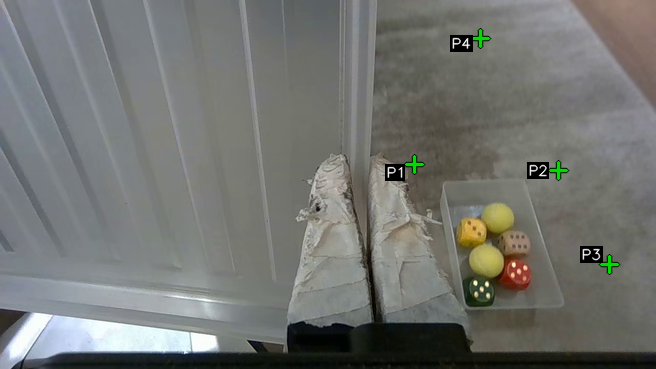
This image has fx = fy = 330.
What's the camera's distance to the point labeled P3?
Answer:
27.6 in
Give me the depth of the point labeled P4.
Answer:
41.0 in
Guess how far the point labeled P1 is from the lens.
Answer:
33.1 in
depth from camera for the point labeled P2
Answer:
31.7 in
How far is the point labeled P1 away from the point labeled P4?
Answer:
20.8 in
